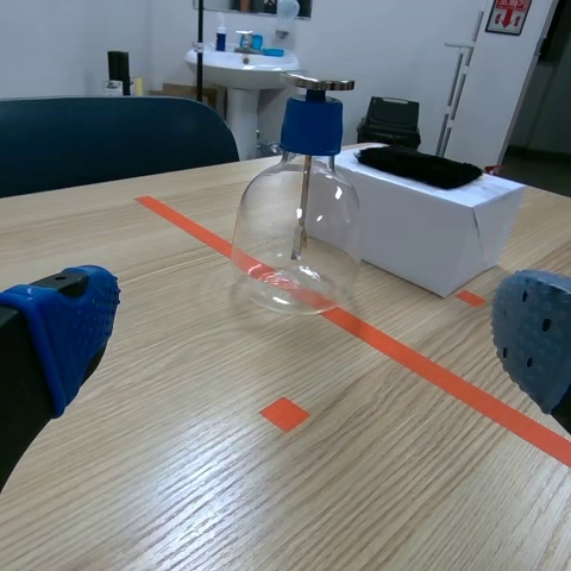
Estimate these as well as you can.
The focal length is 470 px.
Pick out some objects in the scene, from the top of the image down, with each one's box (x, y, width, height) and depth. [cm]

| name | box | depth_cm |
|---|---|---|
| blue soap bottle | [215, 13, 12, 38] | 216.9 |
| silver faucet | [234, 31, 27, 24] | 222.0 |
| white sink | [186, 44, 114, 115] | 205.7 |
| clear glass bottle | [232, 75, 130, 239] | 30.3 |
| black brush | [357, 145, 126, 44] | 40.5 |
| white cardboard box | [337, 150, 188, 147] | 36.2 |

